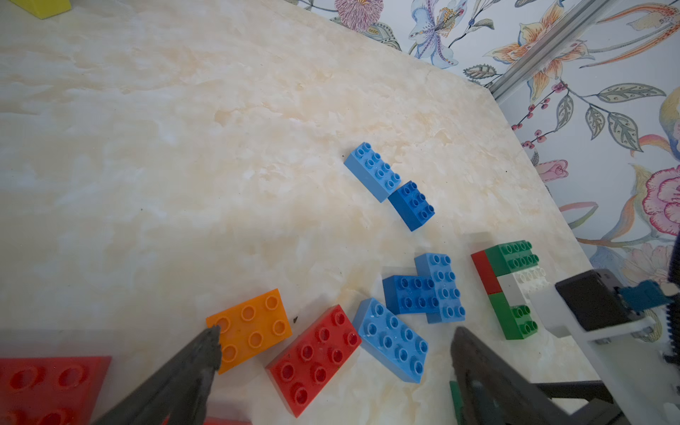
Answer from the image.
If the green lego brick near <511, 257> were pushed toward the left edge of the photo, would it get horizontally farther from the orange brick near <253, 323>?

no

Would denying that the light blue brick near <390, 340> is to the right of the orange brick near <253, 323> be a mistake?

yes

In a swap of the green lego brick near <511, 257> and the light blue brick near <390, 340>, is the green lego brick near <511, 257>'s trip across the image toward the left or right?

left

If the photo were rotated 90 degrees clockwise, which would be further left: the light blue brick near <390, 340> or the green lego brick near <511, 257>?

the light blue brick

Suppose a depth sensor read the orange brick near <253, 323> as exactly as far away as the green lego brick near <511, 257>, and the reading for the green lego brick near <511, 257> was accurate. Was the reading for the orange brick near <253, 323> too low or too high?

too high

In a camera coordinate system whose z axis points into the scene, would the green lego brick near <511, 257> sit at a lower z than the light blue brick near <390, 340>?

no

